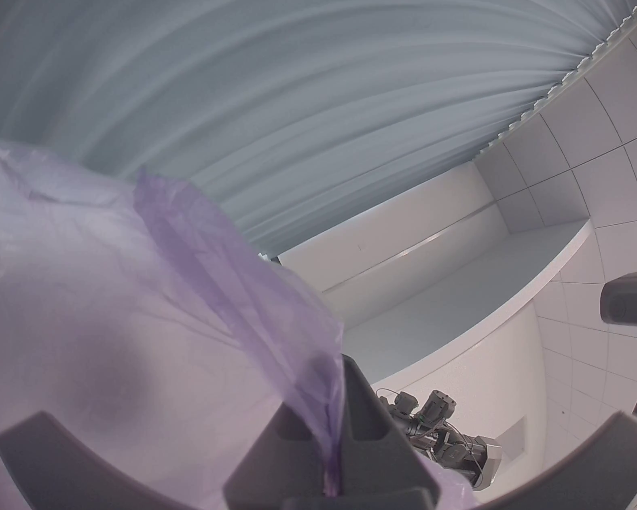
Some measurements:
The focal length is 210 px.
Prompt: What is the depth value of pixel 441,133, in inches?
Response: Around 39.8 in

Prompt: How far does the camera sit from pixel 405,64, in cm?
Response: Around 44.1 cm

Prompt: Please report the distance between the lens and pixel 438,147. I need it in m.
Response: Around 1.210 m

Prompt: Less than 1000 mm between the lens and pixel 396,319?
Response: No

